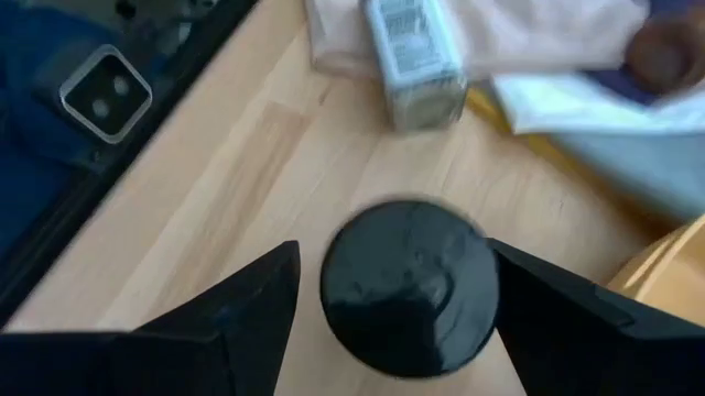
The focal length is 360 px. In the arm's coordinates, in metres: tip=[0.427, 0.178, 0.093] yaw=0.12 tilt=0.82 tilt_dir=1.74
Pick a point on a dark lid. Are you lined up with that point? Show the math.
Dark lid: at (410, 283)
Where the gripper would land if it went straight down: (386, 260)
Gap right in the image ≈ 0.005 m
Gap up in the image ≈ -0.012 m
Image right, in the arm's axes = (cos(yaw), sin(yaw)) = (cos(0.12), sin(0.12)) = (0.993, 0.120)
Image up, in the arm's axes = (-sin(yaw), cos(yaw)) = (-0.120, 0.993)
Move = gap right × image right + gap up × image up = 0.005 × (0.993, 0.120) + (-0.012) × (-0.120, 0.993) = (0.006, -0.011) m
Goal = tip + move = (0.427, 0.178) + (0.006, -0.011) = (0.433, 0.167) m
Length of the move = √(0.006² + (-0.011)²) = 0.013 m
Lined up (within 0.02 m)? 0.013 < 0.02, so yes
